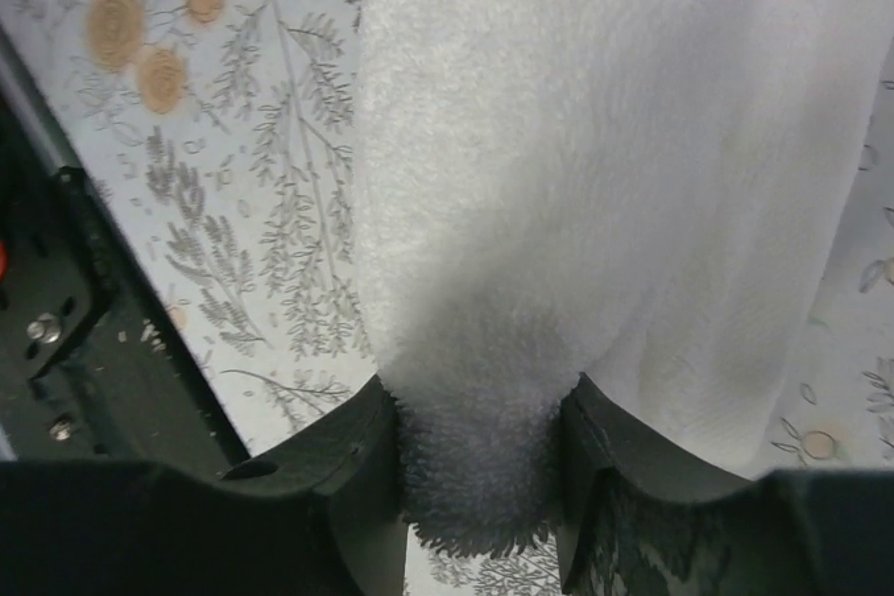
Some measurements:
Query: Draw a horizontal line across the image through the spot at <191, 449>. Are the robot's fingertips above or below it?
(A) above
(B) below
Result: (A)
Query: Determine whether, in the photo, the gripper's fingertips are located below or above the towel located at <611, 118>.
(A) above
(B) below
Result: (B)
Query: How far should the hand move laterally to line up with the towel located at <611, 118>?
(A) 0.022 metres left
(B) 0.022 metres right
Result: (B)
